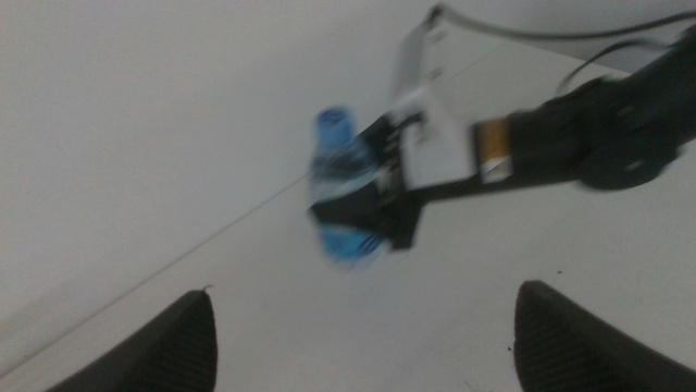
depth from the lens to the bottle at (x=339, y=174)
381 millimetres

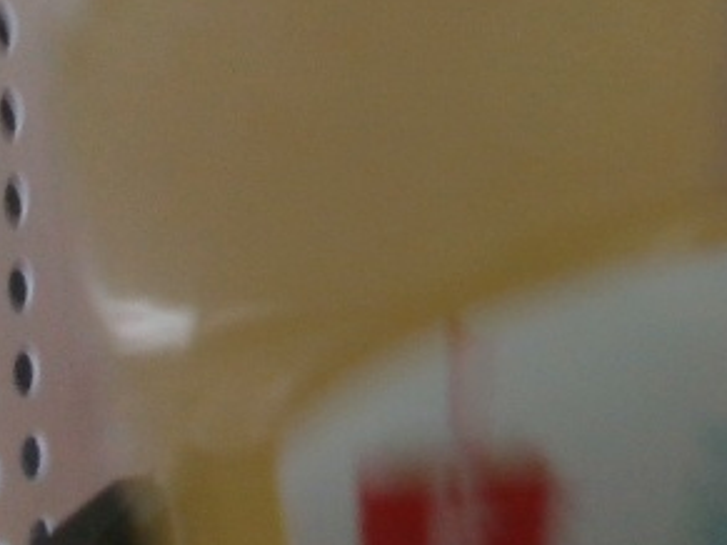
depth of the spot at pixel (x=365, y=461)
239 millimetres

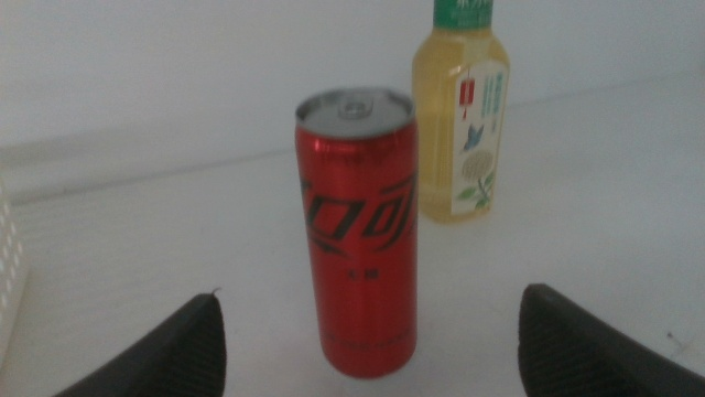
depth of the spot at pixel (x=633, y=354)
83 millimetres

